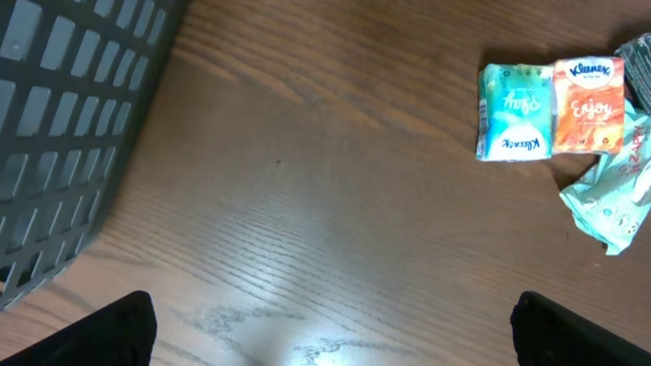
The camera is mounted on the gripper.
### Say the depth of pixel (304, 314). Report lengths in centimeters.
33.8 centimeters from the camera.

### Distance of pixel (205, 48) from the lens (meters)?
Estimated at 0.321 meters.

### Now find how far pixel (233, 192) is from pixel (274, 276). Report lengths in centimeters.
Straight line: 8.5 centimeters.

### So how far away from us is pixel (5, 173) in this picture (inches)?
Estimated at 7.2 inches.

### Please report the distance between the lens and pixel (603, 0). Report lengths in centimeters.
30.2 centimeters, roughly.

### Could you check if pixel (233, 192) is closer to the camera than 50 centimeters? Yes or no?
Yes

